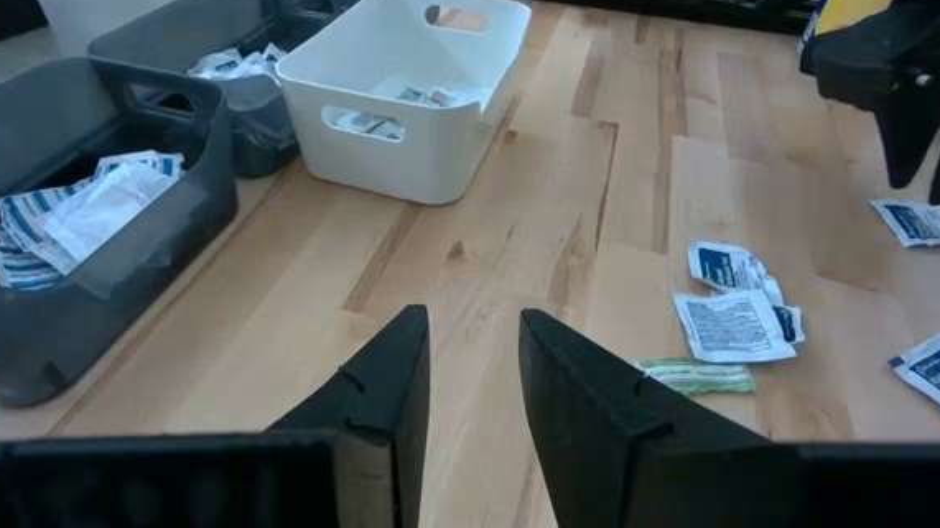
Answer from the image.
Question: Scanning sideways across the image, starting from which edge, left or right, would the dark bin at pixel (x=18, y=140) turn up sooner?
Answer: left

Question: Which side of the photo is the white packet at pixel (x=731, y=324) not on, right or left?
Answer: left

Question: Does the right side of the frame lie nearer to the dark bin at pixel (x=18, y=140) than the left side does?
Answer: no

